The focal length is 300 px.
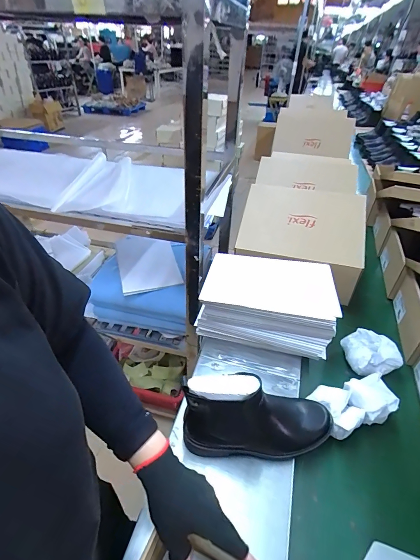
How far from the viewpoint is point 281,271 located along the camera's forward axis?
83.8cm

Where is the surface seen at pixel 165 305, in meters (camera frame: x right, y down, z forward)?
(-0.140, 0.081, 0.949)

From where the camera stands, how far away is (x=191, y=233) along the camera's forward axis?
73.1cm

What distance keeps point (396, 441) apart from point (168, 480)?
0.49 meters

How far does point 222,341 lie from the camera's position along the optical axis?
29.82 inches

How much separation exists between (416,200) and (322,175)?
12.98 inches

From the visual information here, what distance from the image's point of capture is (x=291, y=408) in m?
0.55

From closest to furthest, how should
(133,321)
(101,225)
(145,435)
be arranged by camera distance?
(145,435) < (101,225) < (133,321)

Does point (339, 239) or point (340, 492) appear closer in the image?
point (340, 492)

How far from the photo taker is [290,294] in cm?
86.5

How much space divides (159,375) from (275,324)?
71.4 centimetres

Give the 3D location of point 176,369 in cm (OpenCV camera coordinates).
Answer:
(-13.9, 37.4, 125.9)

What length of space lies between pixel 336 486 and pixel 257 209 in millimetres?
826

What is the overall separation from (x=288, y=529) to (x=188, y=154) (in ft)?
2.29

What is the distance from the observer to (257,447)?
52.4 centimetres

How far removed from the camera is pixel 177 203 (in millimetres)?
1006

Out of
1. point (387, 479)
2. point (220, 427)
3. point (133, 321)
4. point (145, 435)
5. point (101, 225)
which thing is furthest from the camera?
point (133, 321)

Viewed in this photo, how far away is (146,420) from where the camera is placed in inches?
15.36

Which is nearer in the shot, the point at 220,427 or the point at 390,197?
the point at 220,427

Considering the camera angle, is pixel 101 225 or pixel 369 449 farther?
pixel 101 225

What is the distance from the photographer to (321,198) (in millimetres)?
940

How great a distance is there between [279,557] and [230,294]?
1.928 feet

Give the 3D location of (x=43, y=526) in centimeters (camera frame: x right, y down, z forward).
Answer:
(-11.0, 16.3, 20.0)
